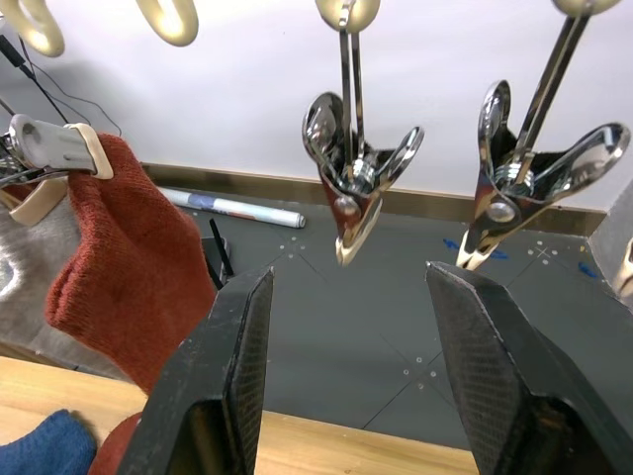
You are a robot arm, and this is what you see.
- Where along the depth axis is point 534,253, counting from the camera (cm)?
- It's 102.3 centimeters away.
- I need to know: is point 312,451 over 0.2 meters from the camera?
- Yes.
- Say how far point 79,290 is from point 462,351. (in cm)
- It's about 14.8 centimeters.
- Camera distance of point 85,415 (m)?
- Estimated at 0.276 meters.
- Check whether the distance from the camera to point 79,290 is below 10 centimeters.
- No.
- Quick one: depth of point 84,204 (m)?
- That's 0.159 meters.
